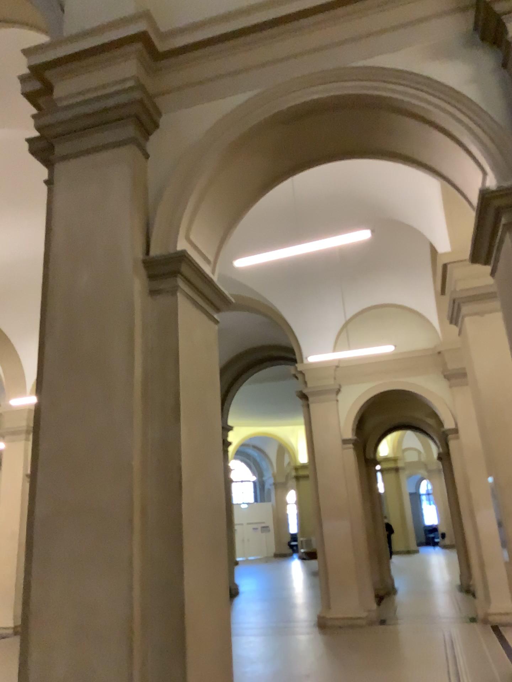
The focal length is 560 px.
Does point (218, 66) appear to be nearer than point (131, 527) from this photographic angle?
No

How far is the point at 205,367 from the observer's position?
329 cm

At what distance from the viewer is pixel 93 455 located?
2.81 m

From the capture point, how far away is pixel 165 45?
352cm

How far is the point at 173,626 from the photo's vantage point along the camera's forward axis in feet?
8.50

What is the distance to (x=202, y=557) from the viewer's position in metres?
2.93

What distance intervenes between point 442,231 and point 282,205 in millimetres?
1192

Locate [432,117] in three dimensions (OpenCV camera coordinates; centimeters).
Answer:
(97, -118, 305)

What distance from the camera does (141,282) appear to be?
3.20 m

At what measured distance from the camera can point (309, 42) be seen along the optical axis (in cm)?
341

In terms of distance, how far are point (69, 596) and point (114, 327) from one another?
1.33 metres

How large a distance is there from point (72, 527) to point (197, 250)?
5.70 feet

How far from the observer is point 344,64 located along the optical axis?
10.9 feet

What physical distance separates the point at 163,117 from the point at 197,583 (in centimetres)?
279

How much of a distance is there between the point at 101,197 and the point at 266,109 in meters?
1.12

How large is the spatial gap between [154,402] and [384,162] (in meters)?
2.17

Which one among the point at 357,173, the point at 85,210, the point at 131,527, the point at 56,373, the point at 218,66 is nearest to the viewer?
the point at 131,527

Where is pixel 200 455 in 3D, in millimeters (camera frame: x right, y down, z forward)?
(-298, 662, 3033)

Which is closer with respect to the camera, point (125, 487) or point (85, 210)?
point (125, 487)

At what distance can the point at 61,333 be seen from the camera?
311cm

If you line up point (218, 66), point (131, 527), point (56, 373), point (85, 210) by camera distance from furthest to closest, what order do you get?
point (218, 66)
point (85, 210)
point (56, 373)
point (131, 527)

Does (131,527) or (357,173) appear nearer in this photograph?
(131,527)

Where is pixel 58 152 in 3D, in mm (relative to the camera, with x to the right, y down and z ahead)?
(-1228, -1140, 3496)
